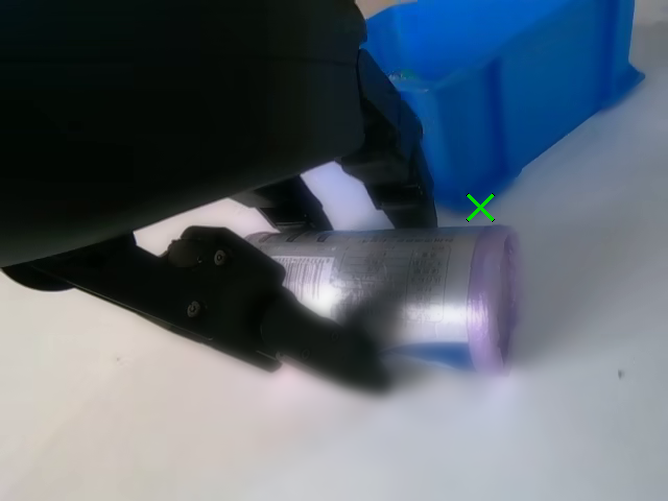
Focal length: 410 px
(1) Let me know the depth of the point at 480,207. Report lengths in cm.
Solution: The z-distance from the camera to the point at 480,207 is 23.2cm.
